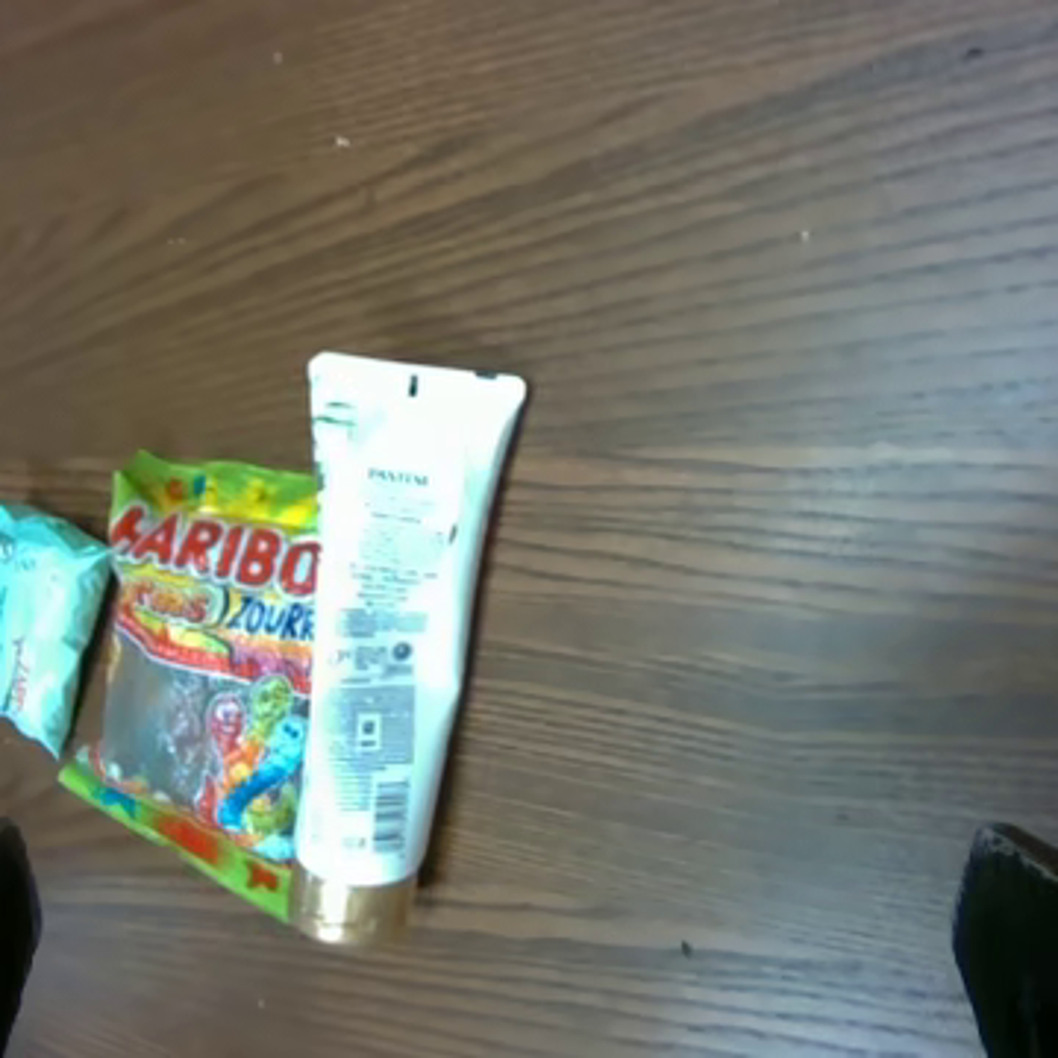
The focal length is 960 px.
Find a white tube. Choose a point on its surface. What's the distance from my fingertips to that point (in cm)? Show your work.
Where the fingertips would meet: pixel (488, 874), depth ≈ 9.5 cm
White tube: pixel (412, 424), depth ≈ 34.1 cm
Forward = object depth − fingertip depth = 34.1 − 9.5 = 24.6 cm
Right of the fingertips ≈ -2.8 cm
Down from the fingertips ≈ -7.0 cm
Distance = √(forward² + right² + down²) = √(24.6² + (-2.8)² + (-7.0)²) = 25.7 cm
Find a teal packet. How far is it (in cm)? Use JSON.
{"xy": [39, 559], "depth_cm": 43.9}
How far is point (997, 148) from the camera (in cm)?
27.4
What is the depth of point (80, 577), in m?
0.44
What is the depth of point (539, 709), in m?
0.35
